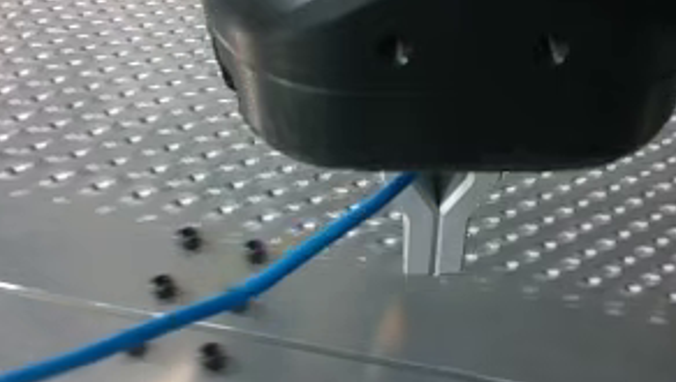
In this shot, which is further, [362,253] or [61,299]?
[362,253]

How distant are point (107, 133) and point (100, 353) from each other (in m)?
0.151

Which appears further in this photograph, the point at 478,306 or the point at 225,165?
the point at 225,165

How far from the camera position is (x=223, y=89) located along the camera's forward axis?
1.396 ft

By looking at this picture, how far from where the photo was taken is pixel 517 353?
28.9 centimetres

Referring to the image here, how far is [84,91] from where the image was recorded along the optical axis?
1.333 feet

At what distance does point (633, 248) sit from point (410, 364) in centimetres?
14.5

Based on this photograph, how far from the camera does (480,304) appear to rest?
0.308 metres

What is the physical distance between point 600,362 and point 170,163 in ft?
0.745

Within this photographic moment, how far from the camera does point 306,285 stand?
30.7 cm

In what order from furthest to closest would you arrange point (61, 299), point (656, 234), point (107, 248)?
point (656, 234), point (107, 248), point (61, 299)

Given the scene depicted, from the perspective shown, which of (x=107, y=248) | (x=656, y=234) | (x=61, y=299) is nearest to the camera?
(x=61, y=299)

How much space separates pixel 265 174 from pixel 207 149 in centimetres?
3.5

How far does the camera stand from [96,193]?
13.41 inches

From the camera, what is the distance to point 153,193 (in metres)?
0.345

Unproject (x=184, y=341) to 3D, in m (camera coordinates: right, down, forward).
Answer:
(-0.060, 0.059, 0.278)

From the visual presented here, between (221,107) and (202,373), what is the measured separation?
18.4 centimetres

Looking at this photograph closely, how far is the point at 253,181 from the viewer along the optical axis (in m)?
0.360

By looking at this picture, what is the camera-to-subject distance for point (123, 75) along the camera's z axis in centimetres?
42.3

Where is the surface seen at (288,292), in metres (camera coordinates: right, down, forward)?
(-0.021, 0.044, 0.303)

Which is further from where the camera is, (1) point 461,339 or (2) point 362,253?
(2) point 362,253

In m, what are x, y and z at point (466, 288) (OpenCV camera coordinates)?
(0.059, 0.044, 0.316)

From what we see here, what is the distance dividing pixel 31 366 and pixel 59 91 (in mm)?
190
